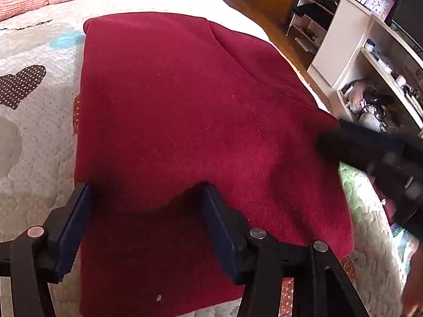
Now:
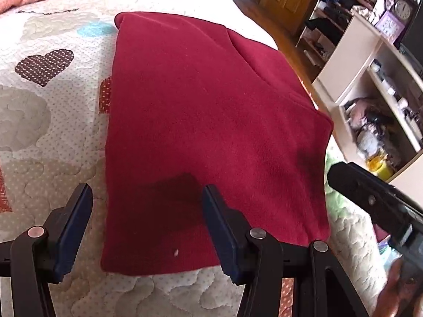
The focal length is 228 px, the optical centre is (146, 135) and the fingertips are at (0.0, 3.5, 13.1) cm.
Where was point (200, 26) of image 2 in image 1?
[180, 21]
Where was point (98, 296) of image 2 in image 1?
out of view
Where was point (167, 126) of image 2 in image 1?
[146, 136]
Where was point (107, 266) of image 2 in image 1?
[88, 314]
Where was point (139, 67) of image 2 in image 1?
[110, 75]
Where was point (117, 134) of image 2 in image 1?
[90, 152]
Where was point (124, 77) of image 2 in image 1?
[93, 88]
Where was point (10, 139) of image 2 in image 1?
out of view
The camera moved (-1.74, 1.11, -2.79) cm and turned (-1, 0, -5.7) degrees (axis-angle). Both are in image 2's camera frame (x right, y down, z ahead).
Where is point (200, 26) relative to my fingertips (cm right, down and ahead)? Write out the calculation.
Match in image 1: (180, 21)
Lens distortion: too large to triangulate
Depth by eye ≈ 22.0 cm
Right of the camera ≈ 5.9 cm
Down from the camera ≈ -11.8 cm
From the fingertips = (right, down, depth) − fingertips = (5.9, -11.8, 22.0) − (0.0, 3.5, 13.1) = (5.9, -15.3, 8.9) cm
Between the fingers? no
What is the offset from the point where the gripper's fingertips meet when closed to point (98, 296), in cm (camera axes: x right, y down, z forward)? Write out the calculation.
Match in image 1: out of view, so can't triangulate
Depth by eye ≈ 12.4 cm
Right of the camera ≈ -3.2 cm
Down from the camera ≈ 10.9 cm
From the fingertips = (right, down, depth) − fingertips = (-3.2, 10.9, 12.4) − (0.0, 3.5, 13.1) = (-3.2, 7.4, -0.7) cm
Between the fingers? no
